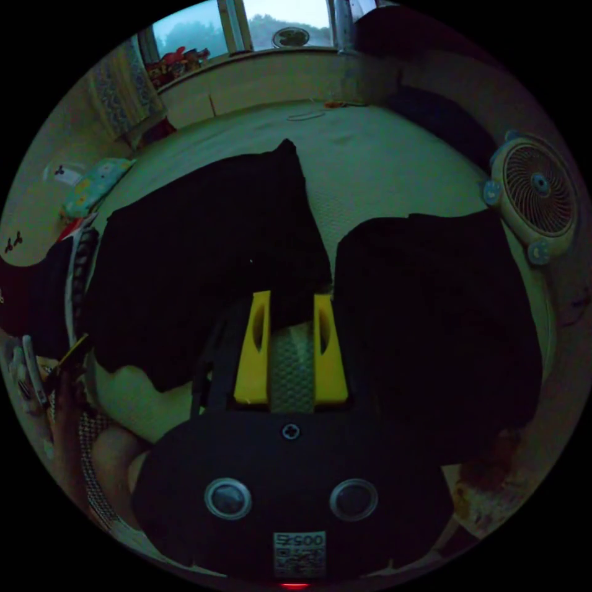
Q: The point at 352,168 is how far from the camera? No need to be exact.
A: In camera coordinates, the point at 352,168 has a depth of 0.31 m.
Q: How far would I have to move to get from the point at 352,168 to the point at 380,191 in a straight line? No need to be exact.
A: Taking depth into account, the point at 352,168 and the point at 380,191 are 0.10 m apart.
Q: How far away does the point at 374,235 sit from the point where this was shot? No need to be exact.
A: The point at 374,235 sits 0.21 m from the camera.
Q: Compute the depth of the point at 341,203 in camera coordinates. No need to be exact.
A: The range from the camera to the point at 341,203 is 0.27 m.
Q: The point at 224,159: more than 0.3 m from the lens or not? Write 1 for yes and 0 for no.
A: 1
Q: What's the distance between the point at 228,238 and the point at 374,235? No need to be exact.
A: The Euclidean distance from the point at 228,238 to the point at 374,235 measures 0.22 m.
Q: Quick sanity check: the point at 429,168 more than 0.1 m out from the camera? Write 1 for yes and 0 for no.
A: 1
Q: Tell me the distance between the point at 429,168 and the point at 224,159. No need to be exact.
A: A string stretched from the point at 429,168 to the point at 224,159 would measure 0.56 m.
